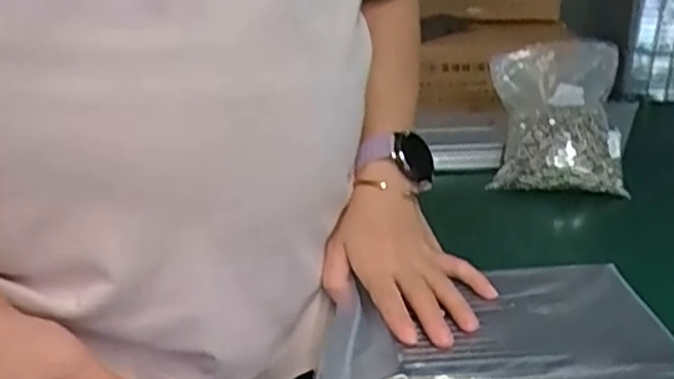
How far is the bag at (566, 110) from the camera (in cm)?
79.7
